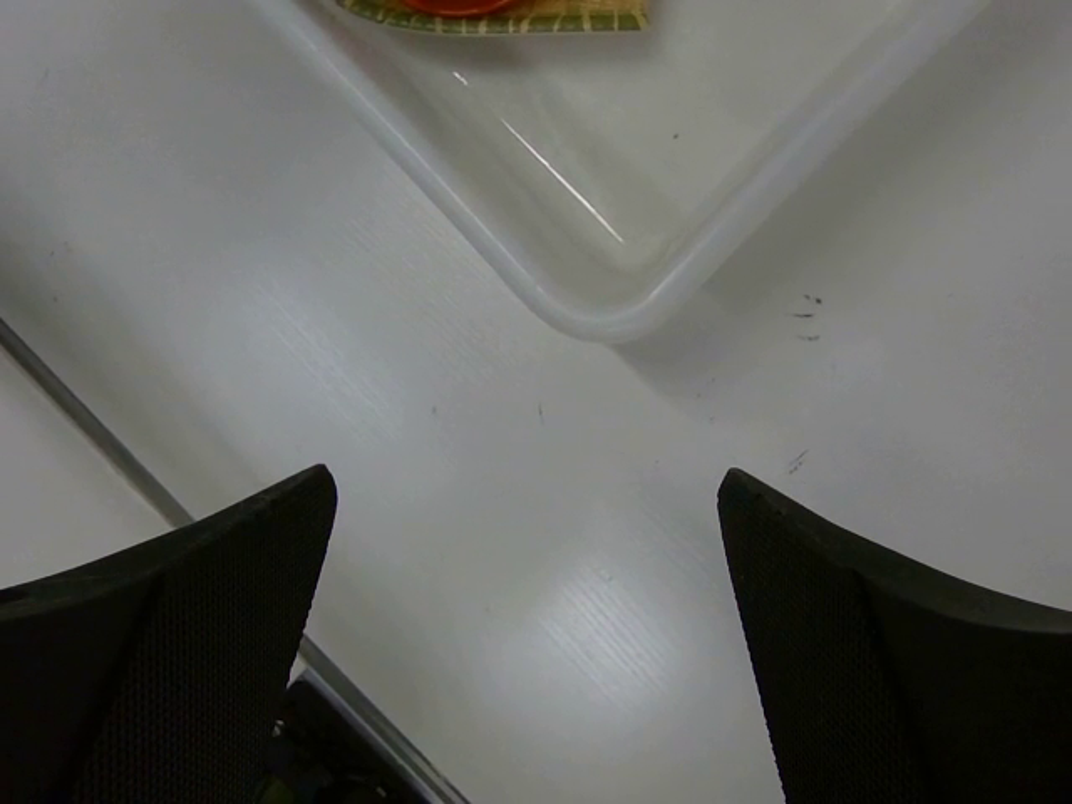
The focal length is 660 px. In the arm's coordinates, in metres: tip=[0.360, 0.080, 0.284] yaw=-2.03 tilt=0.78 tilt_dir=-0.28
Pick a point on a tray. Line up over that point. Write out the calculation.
Tray: at (605, 163)
Going straight down, the gripper lands at: (619, 383)
Offset right in the image ≈ -0.009 m
Offset up in the image ≈ 0.133 m
Image right, in the arm's axes = (cos(yaw), sin(yaw)) = (cos(-2.03), sin(-2.03)) = (-0.443, -0.896)
Image up, in the arm's axes = (-sin(yaw), cos(yaw)) = (0.896, -0.443)
Move = offset right * image right + offset up * image up = -0.009 * (-0.443, -0.896) + 0.133 * (0.896, -0.443) = (0.123, -0.051) m
Target = tip + move = (0.360, 0.080) + (0.123, -0.051) = (0.483, 0.029) m
Distance to move = sqrt(0.123^2 + (-0.051)^2) = 0.133 m
Lined up to begin with (within 0.02 m)? 0.133 >= 0.02, so no
